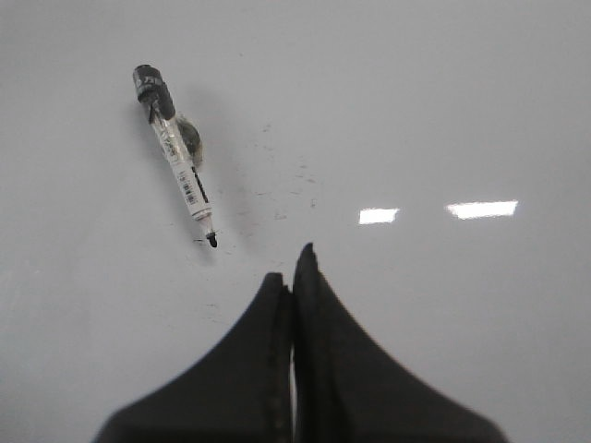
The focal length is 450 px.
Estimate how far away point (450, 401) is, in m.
0.064
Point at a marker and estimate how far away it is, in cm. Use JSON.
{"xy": [177, 136], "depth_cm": 32.1}
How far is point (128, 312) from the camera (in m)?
0.333
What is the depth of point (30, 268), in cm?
34.2
